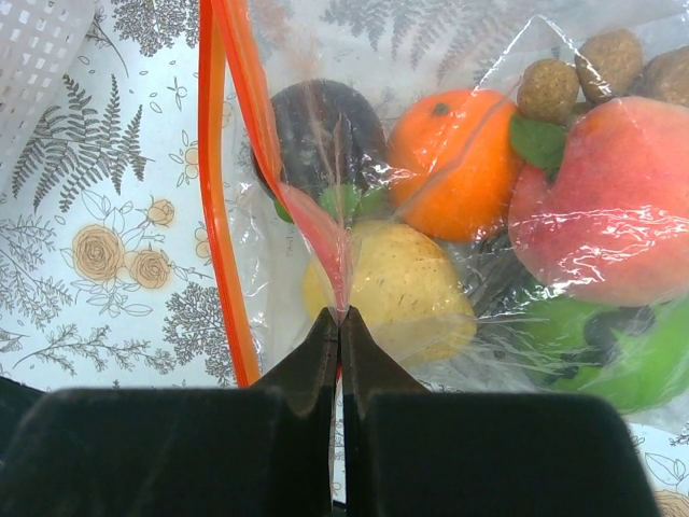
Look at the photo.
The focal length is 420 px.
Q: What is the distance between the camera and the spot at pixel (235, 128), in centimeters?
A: 26.8
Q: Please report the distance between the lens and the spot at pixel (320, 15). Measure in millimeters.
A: 253
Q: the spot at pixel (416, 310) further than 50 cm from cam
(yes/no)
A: no
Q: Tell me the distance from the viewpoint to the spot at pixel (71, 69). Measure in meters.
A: 0.280
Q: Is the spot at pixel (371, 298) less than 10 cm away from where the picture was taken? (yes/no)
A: no
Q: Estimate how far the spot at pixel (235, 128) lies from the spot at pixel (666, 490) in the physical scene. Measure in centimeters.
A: 34.7
